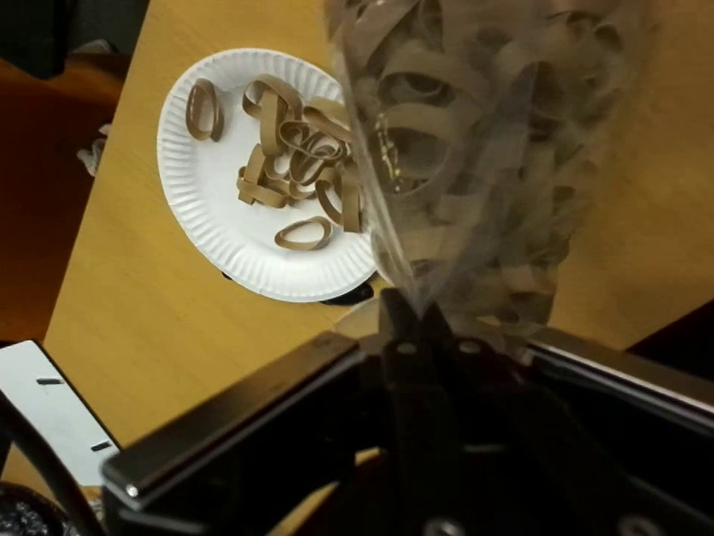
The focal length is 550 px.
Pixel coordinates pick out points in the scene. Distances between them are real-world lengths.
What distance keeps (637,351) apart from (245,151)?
350 millimetres

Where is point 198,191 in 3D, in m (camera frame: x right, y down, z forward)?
(-0.146, -0.070, 0.494)

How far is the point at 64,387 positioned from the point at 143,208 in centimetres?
42.0

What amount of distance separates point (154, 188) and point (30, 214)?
0.437 metres

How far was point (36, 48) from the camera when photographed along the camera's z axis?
48.4cm

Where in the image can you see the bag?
[471, 148]

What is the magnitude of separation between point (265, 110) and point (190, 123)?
79 millimetres

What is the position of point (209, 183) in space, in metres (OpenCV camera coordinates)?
(-0.134, -0.077, 0.488)

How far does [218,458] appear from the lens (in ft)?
0.297

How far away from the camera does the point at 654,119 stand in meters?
0.348

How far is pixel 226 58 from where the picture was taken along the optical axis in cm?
40.6

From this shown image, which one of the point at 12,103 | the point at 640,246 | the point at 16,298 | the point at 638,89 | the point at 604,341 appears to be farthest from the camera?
the point at 16,298

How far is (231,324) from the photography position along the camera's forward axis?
1.919 ft

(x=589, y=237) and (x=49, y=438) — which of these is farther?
(x=49, y=438)

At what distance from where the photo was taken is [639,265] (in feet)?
1.305

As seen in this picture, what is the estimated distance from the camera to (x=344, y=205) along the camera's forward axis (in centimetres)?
42.8

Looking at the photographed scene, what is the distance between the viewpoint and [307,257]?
0.491 m

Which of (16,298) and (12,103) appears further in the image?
(16,298)
